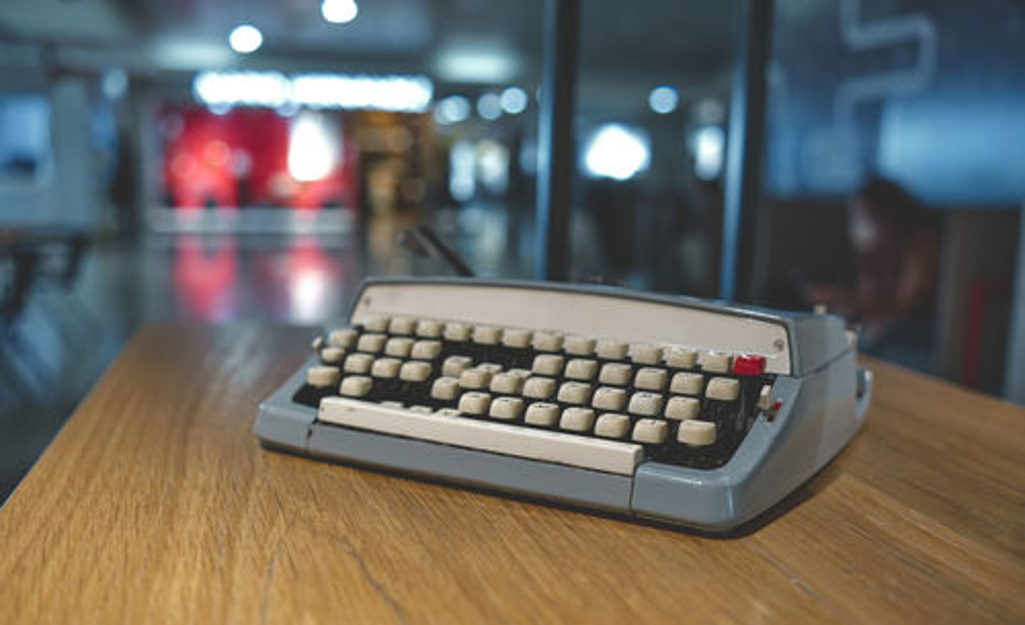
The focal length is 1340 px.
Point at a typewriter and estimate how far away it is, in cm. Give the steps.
Position in the image: (575, 396)
Edge pixels: (285, 384), (864, 408)
Apparent size = sqrt((864 - 285)^2 + (408 - 384)^2) = 579 px
True size: about 33.6 cm
Depth = focal length * true size / apparent size = 1340 * 33.6 / 579 = 77.8 cm
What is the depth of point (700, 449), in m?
0.724
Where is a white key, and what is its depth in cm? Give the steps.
Position in the image: (486, 435)
Edge pixels: (322, 410), (638, 460)
Apparent size = sqrt((638 - 322)^2 + (460 - 410)^2) = 320 px
True size: about 17.9 cm
Depth = focal length * true size / apparent size = 1340 * 17.9 / 320 = 75.0 cm
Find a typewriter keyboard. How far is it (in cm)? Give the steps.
Position in the image: (536, 392)
Edge pixels: (306, 371), (769, 412)
Apparent size = sqrt((769 - 306)^2 + (412 - 371)^2) = 465 px
True size: about 27.0 cm
Depth = focal length * true size / apparent size = 1340 * 27.0 / 465 = 77.8 cm
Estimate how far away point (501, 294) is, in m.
0.864
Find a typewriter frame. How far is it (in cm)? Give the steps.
Position in the image: (654, 482)
Edge pixels: (261, 433), (857, 427)
Apparent size = sqrt((857 - 261)^2 + (433 - 427)^2) = 596 px
True size: about 33.5 cm
Depth = focal length * true size / apparent size = 1340 * 33.5 / 596 = 75.3 cm
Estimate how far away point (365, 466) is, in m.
0.795
